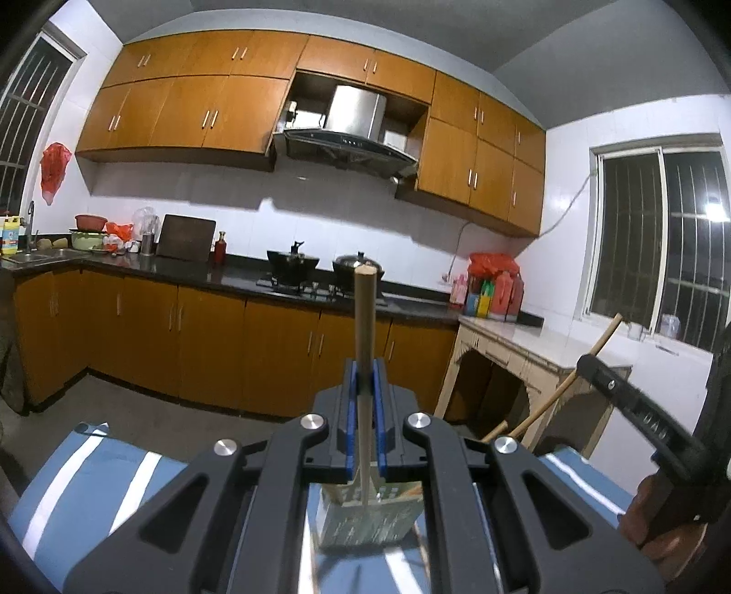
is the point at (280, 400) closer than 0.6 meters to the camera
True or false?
false
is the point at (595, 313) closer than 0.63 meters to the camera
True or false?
false
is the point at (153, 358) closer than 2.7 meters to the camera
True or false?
true
